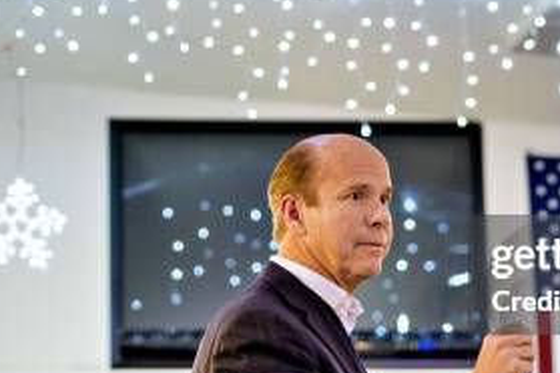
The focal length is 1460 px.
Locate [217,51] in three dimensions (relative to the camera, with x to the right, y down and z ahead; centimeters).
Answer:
(-27, -59, 638)

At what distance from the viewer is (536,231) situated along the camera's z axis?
2.94m

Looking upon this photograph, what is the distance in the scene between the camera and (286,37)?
6.11 m

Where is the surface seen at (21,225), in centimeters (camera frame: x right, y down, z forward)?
(-127, 19, 723)

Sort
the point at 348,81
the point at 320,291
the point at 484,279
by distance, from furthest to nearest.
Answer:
the point at 348,81 > the point at 484,279 > the point at 320,291

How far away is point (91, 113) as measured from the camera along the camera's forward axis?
292 inches

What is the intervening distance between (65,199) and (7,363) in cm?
85

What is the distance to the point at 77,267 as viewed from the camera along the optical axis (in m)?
7.31

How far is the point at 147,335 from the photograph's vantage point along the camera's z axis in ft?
23.7

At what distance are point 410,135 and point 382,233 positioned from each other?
5385mm

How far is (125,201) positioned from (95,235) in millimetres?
225

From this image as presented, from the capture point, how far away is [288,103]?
24.2 feet

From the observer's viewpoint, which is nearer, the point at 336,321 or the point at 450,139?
the point at 336,321

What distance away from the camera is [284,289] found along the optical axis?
1.95 metres

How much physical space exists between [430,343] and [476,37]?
6.21 feet

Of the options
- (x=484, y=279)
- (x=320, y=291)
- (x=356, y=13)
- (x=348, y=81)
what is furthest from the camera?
(x=348, y=81)

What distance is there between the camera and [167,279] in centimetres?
718

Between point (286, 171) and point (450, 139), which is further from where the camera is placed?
point (450, 139)

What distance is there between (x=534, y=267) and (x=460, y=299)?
4658mm

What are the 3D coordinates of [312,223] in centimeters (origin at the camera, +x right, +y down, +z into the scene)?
(4, 5, 197)

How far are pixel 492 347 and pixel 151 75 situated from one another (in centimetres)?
529

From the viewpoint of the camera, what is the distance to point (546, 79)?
6.49 metres

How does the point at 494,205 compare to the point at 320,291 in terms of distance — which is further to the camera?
the point at 494,205
